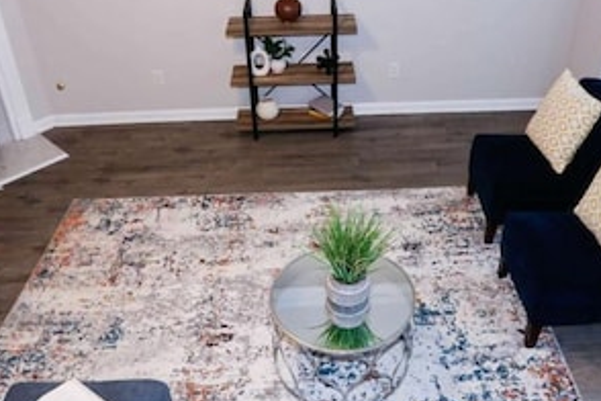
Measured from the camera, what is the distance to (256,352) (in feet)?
10.1

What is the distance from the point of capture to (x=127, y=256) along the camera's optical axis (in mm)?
3736

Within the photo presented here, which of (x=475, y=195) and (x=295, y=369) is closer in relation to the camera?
(x=295, y=369)

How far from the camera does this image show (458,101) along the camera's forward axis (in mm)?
5044

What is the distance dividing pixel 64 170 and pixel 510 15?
3718mm

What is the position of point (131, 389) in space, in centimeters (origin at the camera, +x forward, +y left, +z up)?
(243, 65, -72)

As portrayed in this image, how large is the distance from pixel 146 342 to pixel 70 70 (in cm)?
277

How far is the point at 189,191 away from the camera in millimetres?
4303

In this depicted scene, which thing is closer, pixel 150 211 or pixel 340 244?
pixel 340 244

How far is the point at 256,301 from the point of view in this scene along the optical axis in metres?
3.35

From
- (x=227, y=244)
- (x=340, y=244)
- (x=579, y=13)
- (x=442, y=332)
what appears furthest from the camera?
(x=579, y=13)

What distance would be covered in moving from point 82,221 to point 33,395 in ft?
5.85

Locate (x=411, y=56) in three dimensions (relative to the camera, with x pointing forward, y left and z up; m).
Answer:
(4.81, -0.94, 1.21)

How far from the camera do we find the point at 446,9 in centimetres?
461

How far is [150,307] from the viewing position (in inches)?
132

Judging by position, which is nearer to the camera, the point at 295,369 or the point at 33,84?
the point at 295,369

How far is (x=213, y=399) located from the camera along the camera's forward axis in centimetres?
287

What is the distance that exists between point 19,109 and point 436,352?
3.81 meters

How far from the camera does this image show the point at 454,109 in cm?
507

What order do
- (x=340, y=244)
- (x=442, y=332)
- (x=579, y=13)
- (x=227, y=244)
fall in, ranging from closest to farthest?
(x=340, y=244)
(x=442, y=332)
(x=227, y=244)
(x=579, y=13)

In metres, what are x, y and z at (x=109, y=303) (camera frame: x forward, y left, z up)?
(3.41, 1.05, -0.55)

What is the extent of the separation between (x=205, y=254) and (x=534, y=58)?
318cm

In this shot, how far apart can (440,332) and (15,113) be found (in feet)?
12.3
